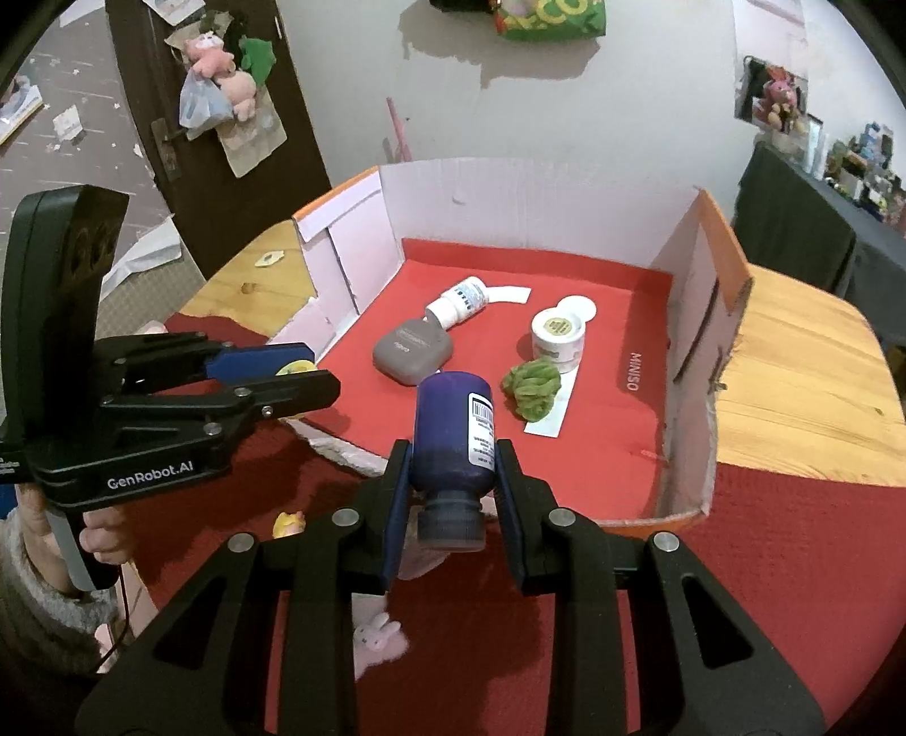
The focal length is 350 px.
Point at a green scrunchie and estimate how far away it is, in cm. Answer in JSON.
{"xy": [533, 381], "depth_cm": 19.7}
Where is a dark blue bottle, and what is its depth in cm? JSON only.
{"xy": [451, 471], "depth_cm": 9.9}
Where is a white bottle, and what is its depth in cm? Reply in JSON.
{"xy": [467, 297], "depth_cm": 26.5}
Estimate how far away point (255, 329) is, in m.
0.341
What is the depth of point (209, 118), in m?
0.776
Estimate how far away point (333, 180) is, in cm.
153.6
